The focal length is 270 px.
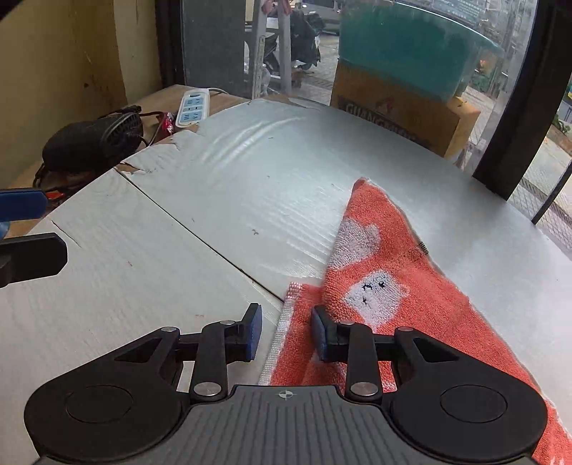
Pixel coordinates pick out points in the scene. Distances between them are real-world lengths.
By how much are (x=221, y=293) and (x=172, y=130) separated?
0.305 m

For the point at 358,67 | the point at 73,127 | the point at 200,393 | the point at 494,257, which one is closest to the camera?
the point at 200,393

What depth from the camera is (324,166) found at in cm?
27.6

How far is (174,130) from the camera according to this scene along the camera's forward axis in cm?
35.7

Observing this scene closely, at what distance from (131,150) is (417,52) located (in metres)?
0.488

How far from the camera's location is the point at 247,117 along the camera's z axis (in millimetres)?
345

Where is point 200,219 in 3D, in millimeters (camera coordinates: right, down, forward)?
(-72, -23, 214)

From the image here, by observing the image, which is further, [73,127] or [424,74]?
[424,74]

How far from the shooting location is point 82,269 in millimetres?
172

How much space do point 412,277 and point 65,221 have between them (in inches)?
12.68

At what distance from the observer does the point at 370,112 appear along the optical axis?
50.3 cm

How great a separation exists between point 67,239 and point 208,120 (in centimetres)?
24.4

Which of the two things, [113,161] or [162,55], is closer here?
[113,161]

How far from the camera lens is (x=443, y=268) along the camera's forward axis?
0.202m

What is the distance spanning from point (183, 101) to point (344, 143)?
300mm

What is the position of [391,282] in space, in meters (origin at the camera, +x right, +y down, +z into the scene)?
(0.073, 0.024, 0.174)

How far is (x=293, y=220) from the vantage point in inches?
8.68

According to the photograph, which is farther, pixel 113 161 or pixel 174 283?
pixel 113 161

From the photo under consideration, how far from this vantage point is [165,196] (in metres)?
0.229

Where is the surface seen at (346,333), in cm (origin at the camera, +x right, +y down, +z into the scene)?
(2.3, 3.3, 9.8)

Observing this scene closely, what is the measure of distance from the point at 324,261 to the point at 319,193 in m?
0.079

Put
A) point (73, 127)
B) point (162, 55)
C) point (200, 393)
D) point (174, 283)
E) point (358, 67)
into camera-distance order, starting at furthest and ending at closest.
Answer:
point (162, 55)
point (358, 67)
point (73, 127)
point (174, 283)
point (200, 393)

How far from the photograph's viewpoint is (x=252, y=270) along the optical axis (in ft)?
0.612
